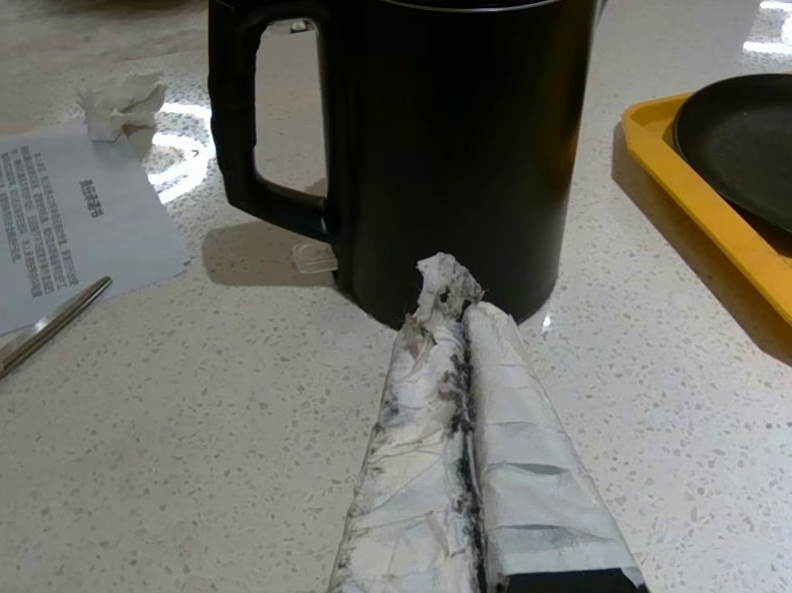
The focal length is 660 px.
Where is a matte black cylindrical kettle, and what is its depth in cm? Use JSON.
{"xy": [456, 142], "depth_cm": 28.6}
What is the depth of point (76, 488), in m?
0.32
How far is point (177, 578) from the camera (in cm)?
29.3
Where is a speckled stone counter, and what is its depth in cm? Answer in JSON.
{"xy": [154, 493], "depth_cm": 31.9}
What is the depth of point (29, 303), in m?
0.40
